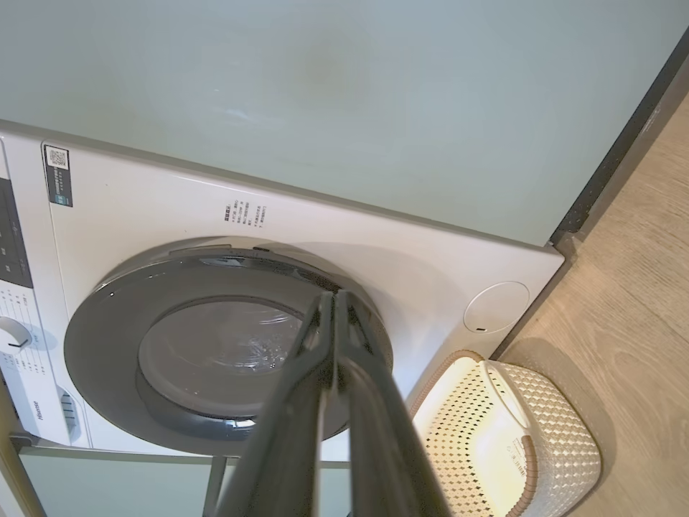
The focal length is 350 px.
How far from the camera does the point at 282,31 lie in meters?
0.312

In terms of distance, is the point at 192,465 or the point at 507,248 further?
the point at 192,465

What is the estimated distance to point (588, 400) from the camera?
48.2 cm

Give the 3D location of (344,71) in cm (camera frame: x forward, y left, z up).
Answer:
(33.9, 0.0, 18.2)

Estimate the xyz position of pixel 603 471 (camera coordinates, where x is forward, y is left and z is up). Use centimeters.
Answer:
(43.9, -33.0, -27.1)

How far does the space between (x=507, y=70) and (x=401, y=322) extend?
1.173 feet

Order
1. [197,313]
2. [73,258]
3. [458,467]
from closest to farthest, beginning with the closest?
[73,258], [197,313], [458,467]

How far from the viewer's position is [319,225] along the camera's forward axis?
0.427 meters

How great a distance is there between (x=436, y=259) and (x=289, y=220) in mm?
208

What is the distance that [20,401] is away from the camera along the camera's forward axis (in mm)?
531

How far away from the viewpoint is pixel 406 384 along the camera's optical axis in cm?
64.4

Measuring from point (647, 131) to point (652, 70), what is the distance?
3.49 inches

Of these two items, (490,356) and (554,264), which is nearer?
(554,264)

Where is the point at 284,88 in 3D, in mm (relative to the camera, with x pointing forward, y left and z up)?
(338, 59, 165)

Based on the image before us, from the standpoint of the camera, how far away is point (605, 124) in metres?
0.415

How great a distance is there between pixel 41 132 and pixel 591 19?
0.561m

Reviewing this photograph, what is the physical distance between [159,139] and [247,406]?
1.576 ft

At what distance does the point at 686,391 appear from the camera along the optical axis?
37.8 cm

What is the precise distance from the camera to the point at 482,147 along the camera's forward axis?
406mm

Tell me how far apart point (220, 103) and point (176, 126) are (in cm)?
5.0

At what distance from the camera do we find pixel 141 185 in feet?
1.200

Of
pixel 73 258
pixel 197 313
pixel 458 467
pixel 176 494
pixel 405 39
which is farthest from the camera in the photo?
pixel 176 494

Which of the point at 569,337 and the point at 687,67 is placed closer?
the point at 687,67
